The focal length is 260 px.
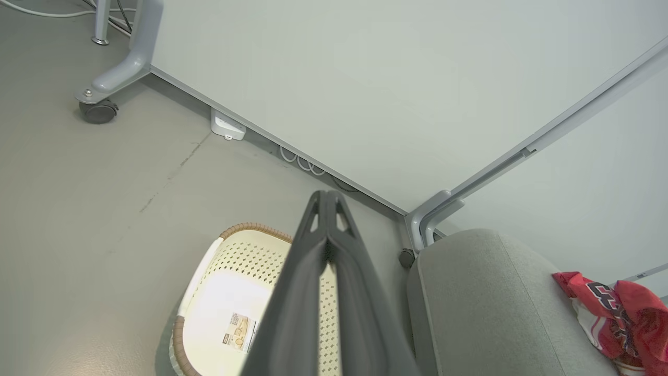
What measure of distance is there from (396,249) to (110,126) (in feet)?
2.88

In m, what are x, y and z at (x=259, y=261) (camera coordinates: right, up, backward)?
(-0.141, -0.156, -0.488)

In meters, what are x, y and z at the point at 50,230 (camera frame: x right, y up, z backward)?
(-0.446, -0.080, -0.381)

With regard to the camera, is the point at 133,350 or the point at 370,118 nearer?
the point at 133,350

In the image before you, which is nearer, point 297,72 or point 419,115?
point 297,72

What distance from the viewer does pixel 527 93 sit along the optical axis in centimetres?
62.5

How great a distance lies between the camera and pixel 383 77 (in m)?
0.62

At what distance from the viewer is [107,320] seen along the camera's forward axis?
36.0cm

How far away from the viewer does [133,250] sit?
43.5 centimetres

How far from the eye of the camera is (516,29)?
53.5cm

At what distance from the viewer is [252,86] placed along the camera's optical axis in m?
0.65

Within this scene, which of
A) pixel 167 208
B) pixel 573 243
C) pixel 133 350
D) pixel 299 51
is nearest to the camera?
pixel 133 350

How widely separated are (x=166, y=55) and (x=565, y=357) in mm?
1012

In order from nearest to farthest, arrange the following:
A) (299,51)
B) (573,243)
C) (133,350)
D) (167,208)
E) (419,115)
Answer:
(133,350), (167,208), (299,51), (419,115), (573,243)

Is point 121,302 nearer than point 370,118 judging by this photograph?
Yes

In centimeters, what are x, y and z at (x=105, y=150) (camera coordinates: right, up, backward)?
(-46.6, 6.1, -50.9)

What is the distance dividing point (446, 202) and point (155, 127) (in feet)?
2.99

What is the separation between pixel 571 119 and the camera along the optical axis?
0.66 metres

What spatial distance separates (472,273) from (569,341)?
191mm

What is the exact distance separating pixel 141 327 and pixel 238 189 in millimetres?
344

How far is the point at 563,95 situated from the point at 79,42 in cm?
125.7

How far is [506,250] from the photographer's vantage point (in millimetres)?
568

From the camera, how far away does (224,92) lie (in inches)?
26.14
